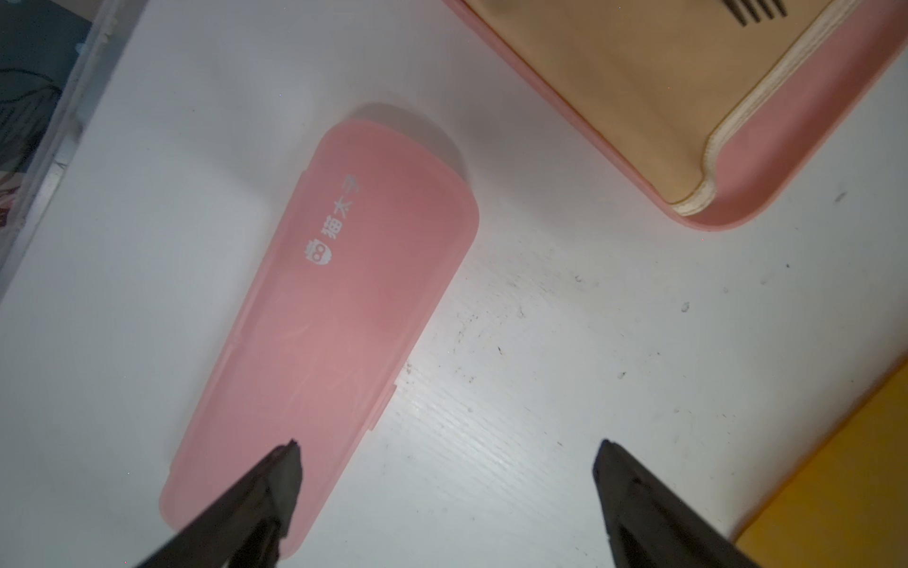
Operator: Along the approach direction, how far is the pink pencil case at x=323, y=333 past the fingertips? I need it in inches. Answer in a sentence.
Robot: Along the tool axis, the pink pencil case at x=323, y=333 sits beyond the tool tip by 2.3 in.
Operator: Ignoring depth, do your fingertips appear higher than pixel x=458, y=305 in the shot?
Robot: No.
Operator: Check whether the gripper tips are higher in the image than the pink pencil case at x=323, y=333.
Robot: No.
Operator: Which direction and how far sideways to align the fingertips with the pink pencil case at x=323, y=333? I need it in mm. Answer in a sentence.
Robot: Relative to the jaws, the side-to-side position of the pink pencil case at x=323, y=333 is 58 mm to the left.
